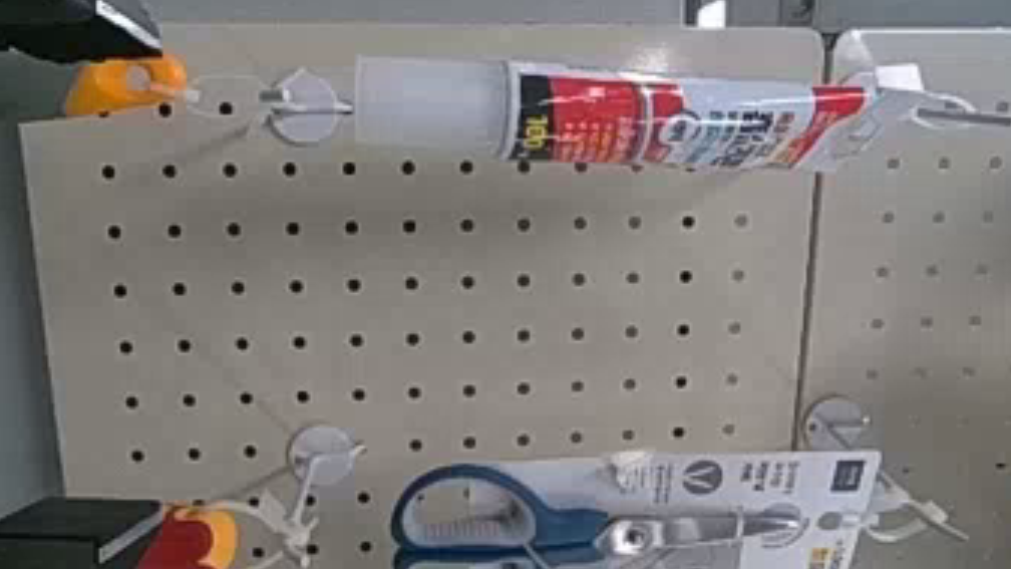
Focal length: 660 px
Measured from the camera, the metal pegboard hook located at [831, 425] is 36.3cm away.
